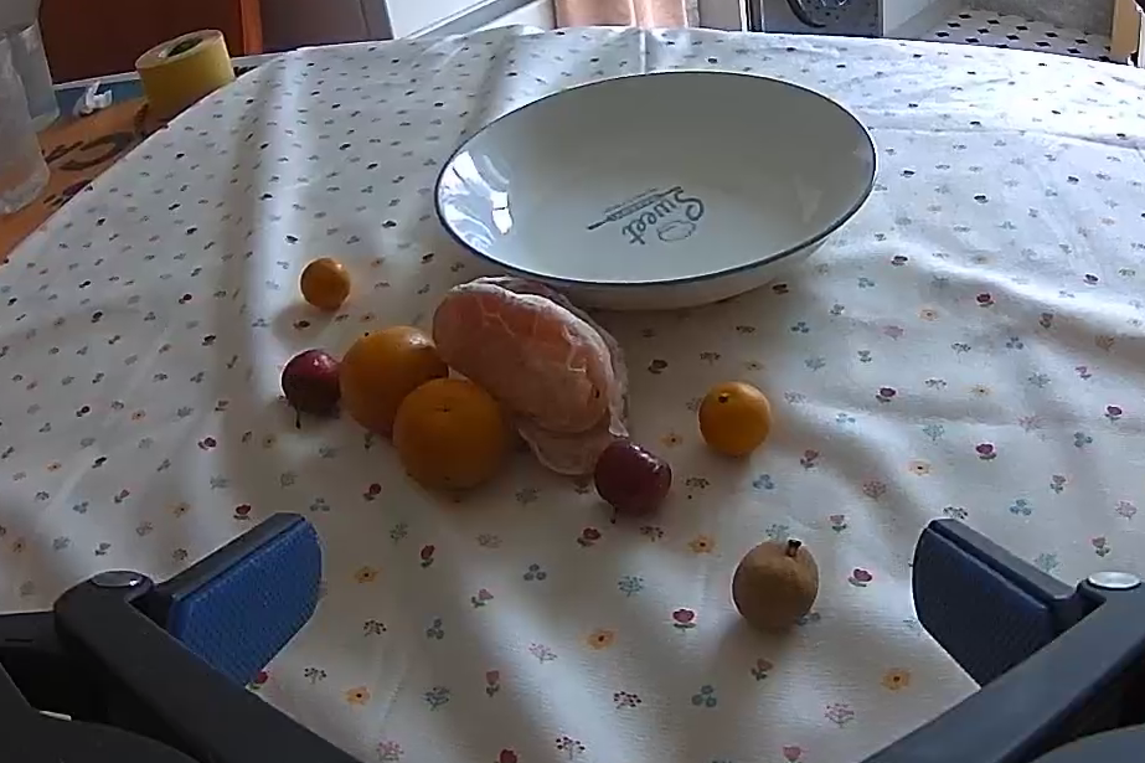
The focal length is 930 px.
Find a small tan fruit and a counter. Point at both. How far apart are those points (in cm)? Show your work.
Small tan fruit: at (775, 583), depth ≈ 25.3 cm
Counter: at (1021, 277), depth ≈ 38.1 cm
Gap across the image ≈ 16.2 cm
Depth gap = 38.1 − 25.3 = 12.8 cm
Straight-line distance = √(gap across the image² + depth gap²) = √(16.2² + 12.8²) = 20.6 cm
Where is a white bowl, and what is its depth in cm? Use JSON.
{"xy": [537, 178], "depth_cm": 48.2}
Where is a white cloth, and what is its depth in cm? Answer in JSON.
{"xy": [215, 252], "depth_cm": 49.2}
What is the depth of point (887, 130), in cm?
51.3
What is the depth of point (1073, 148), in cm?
46.8
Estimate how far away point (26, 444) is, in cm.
37.2
